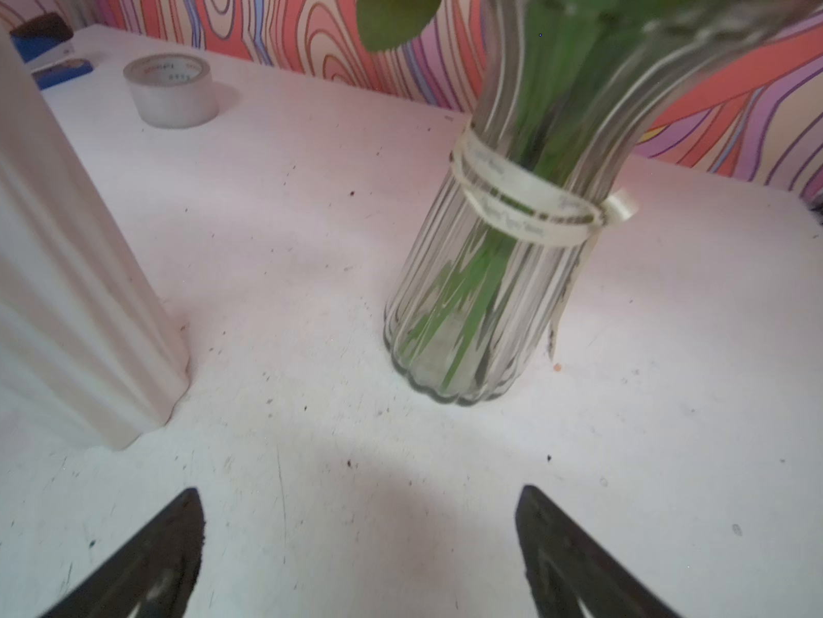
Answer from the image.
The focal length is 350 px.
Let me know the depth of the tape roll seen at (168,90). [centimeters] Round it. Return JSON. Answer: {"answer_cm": 41}
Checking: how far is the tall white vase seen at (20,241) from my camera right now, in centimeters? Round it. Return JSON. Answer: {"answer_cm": 12}
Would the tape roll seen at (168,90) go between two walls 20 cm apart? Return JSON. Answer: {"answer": true}
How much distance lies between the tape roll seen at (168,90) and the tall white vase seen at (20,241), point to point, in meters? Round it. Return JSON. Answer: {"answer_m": 0.38}
